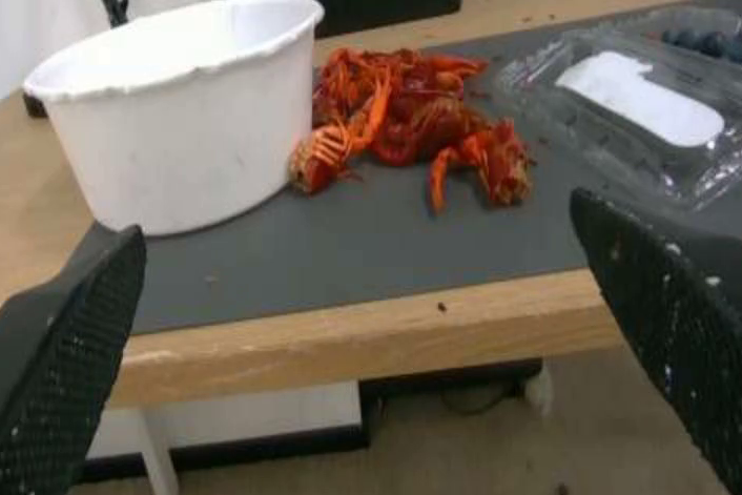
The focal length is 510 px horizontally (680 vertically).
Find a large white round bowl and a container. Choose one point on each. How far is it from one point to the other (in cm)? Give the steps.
Large white round bowl: pixel (181, 104), depth ~ 31.7 cm
Container: pixel (733, 41), depth ~ 41.6 cm
Difference across the image ~ 43.0 cm
Depth difference = 41.6 - 31.7 = 9.9 cm
Straight-line distance = sqrt(difference across the image**2 + depth difference**2) = sqrt(43.0**2 + 9.9**2) = 44.1 cm
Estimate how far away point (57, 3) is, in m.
0.852
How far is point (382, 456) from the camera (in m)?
1.155
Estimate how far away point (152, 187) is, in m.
0.341
